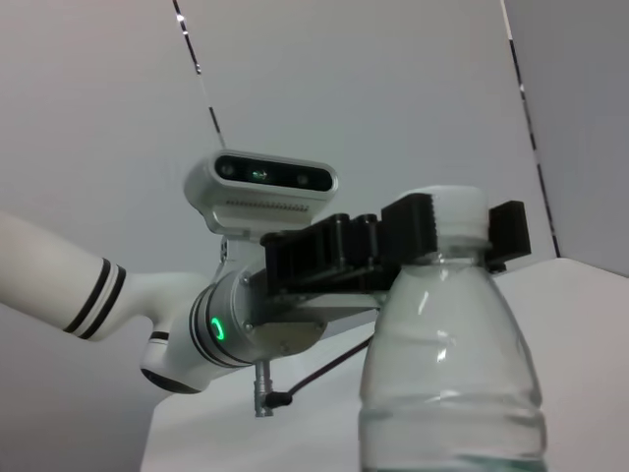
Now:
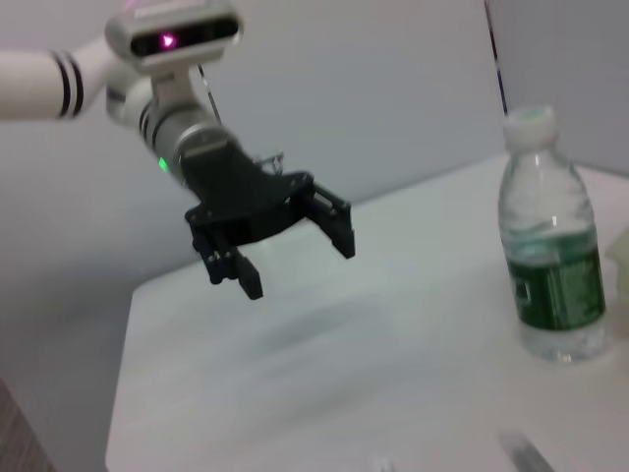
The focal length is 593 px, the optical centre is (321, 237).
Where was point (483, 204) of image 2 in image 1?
[530, 321]
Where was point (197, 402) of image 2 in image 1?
out of view
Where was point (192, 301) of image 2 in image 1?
[214, 423]
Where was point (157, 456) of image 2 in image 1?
out of view
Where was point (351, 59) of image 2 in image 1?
[386, 166]
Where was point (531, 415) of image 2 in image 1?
out of view
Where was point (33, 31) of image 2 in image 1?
[70, 143]
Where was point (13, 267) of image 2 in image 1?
[35, 378]
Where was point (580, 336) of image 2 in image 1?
out of view
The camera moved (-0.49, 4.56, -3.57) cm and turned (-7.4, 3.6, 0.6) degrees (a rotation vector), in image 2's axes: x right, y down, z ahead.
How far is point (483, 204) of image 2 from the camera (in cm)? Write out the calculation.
In image 1: (530, 321)
Lens distortion: small
Without the rotation = (530, 321) rotated by (7.4, -3.6, -0.6) degrees = (488, 241)
Parallax in y = 241 - 204 = 37 px
Pixels from centre = 241 - 237 = 4 px
Depth = (focal length * move down - pixels from centre * move ahead) / parallax = (593 * 4.56 - 4 * (-3.57)) / 37 = (2704.08 - (-14.28)) / 37 = 2718.36 / 37 = 73.5 cm
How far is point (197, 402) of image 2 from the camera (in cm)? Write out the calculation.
In image 1: out of view, so can't triangulate
Depth by eye: about 51.0 cm
